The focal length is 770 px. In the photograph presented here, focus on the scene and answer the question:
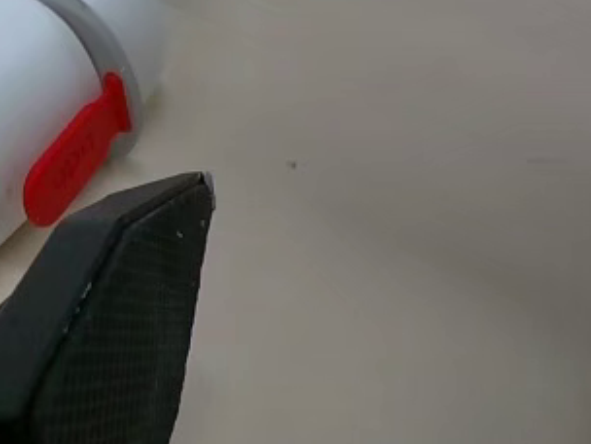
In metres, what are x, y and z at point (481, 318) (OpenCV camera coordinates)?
(0.035, 0.018, 0.141)

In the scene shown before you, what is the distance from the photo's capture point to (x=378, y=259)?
153 millimetres

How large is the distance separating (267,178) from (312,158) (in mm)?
11

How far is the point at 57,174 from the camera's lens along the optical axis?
0.147 m

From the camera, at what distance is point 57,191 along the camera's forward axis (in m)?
0.149

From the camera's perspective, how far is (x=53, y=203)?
0.149 m

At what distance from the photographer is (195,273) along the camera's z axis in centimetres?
10.0

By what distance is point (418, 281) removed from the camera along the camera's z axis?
5.83 inches

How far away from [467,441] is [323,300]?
0.037 metres

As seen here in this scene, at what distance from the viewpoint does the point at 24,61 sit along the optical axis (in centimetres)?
14.3

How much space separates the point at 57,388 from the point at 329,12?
17.4 cm

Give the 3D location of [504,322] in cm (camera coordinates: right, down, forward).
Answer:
(3.9, 1.9, 14.0)

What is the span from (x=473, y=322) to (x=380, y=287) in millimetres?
19

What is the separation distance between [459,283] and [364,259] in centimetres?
2.0

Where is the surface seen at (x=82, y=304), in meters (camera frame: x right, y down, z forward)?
(-0.018, 0.007, 0.068)

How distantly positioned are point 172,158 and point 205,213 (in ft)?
0.250

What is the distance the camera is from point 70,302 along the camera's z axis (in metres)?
0.068

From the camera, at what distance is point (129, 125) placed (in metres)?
0.162
